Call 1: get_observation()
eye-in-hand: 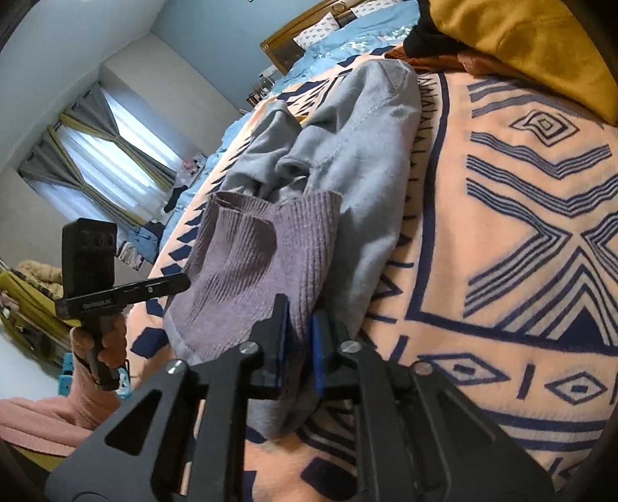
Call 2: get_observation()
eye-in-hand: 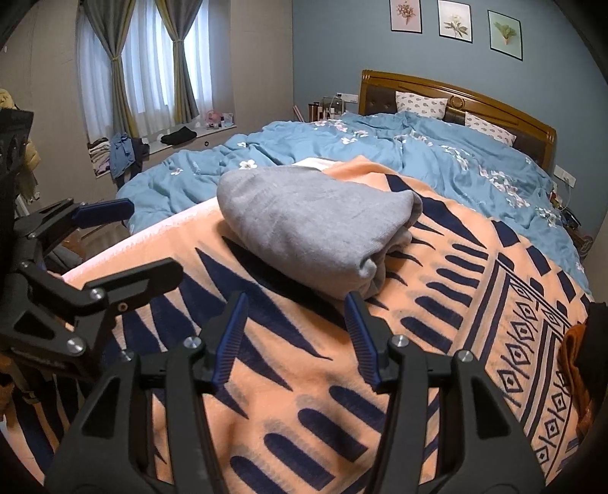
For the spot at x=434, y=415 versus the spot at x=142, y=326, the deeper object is the spot at x=142, y=326.
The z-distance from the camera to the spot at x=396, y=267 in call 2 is 22.7 centimetres.
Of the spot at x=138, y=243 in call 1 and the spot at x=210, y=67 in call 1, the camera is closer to the spot at x=138, y=243 in call 1.
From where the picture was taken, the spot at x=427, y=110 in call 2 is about 131.6 centimetres away.
